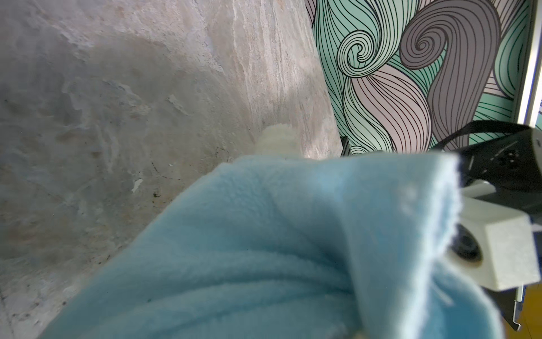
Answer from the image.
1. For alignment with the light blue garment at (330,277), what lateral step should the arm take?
right: 2.2 centimetres
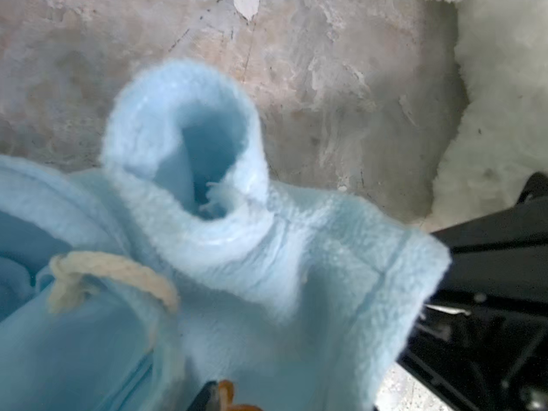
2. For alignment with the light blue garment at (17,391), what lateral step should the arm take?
left: 8.8 centimetres
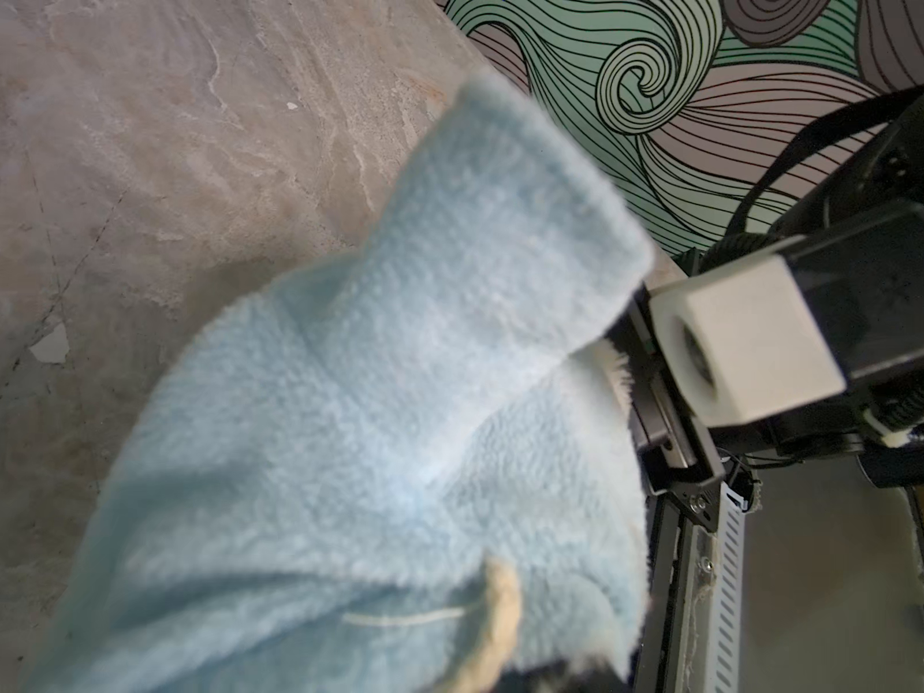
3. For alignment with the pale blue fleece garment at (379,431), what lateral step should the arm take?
left: 0.8 centimetres
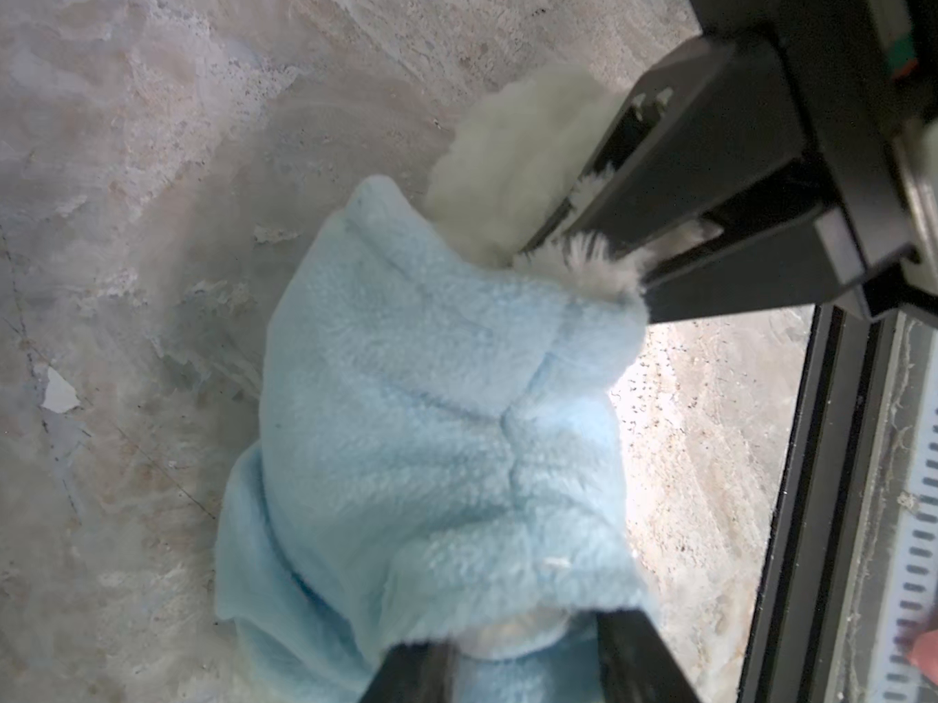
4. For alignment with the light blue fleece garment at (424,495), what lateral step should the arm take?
left: 1.8 centimetres
